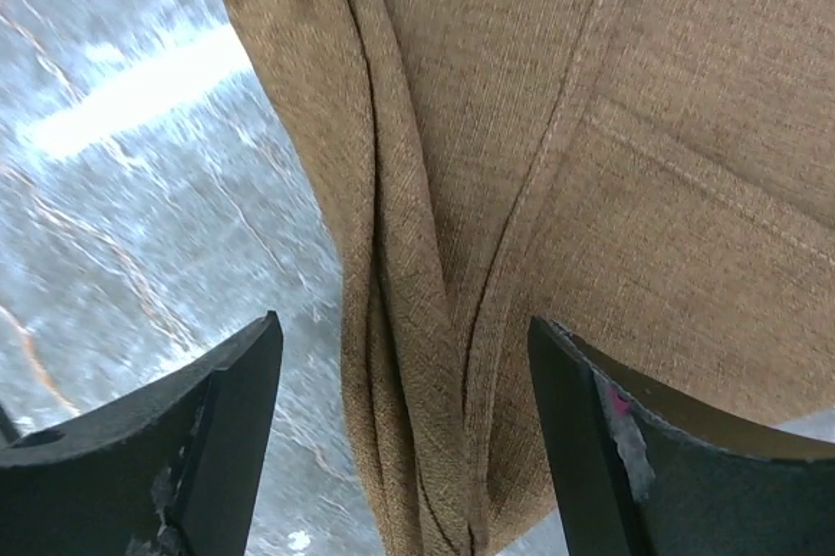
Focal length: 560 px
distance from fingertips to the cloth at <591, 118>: 88 mm
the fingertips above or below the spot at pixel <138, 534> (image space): above
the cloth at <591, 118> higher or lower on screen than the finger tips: higher
